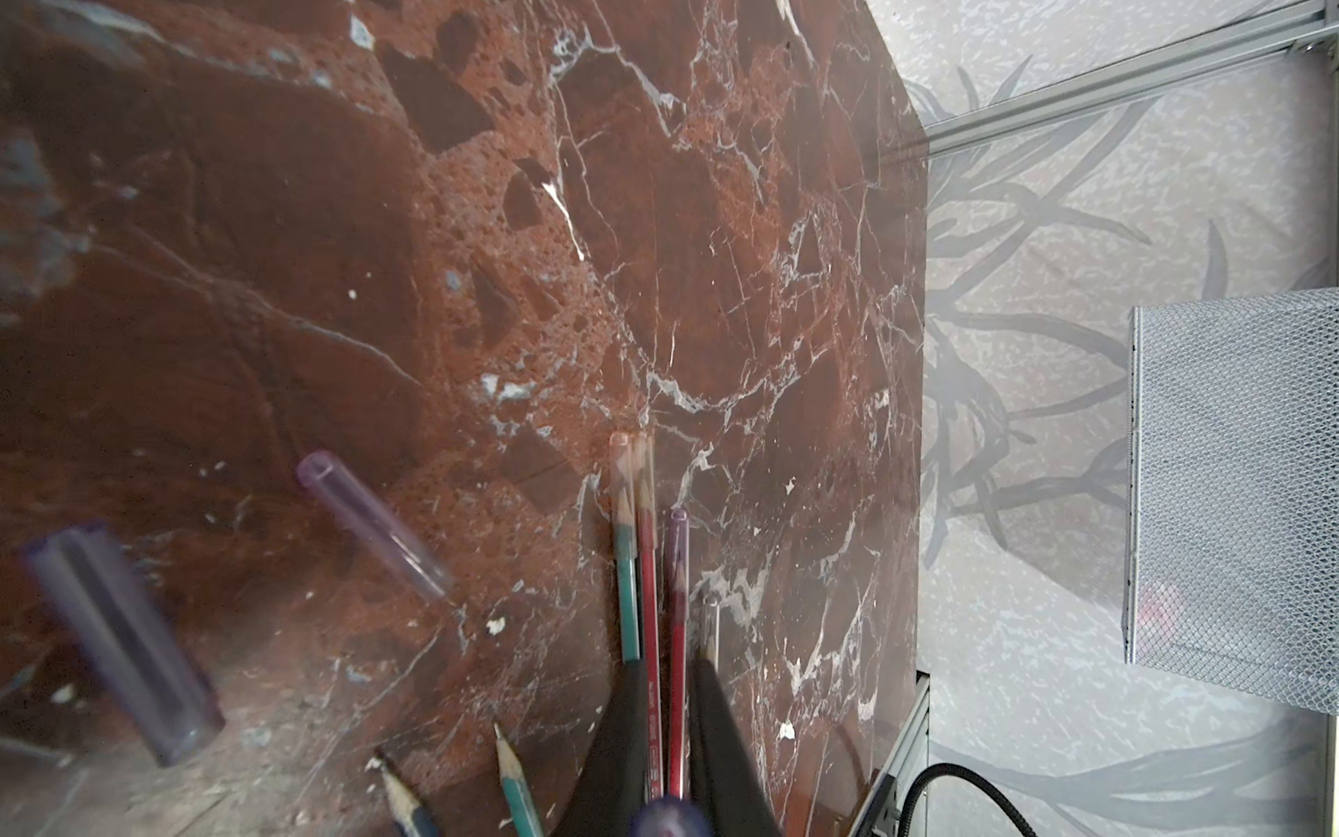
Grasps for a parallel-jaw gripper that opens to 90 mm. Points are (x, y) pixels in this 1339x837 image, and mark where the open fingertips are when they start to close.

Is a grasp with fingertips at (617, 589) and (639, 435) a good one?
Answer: No

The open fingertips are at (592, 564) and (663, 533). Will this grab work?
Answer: Yes

